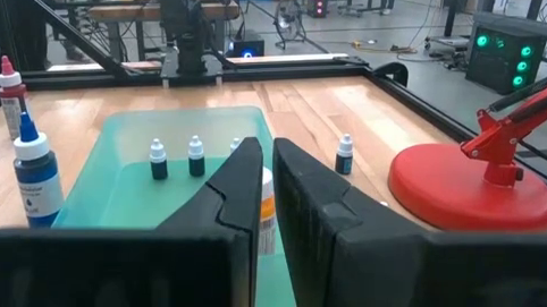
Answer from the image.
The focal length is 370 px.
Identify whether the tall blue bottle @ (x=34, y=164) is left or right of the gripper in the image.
left
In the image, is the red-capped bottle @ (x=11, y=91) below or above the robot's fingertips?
above
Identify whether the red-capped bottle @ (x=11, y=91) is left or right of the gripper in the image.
left
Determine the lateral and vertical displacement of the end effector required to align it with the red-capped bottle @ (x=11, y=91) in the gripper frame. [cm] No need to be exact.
left: 24 cm and down: 7 cm
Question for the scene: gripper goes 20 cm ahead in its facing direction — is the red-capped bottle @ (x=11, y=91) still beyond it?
yes
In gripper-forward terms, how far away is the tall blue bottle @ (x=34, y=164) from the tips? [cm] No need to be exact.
about 15 cm
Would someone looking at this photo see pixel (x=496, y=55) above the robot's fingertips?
yes
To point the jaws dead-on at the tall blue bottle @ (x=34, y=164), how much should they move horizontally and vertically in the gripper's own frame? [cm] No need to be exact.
left: 16 cm and down: 9 cm
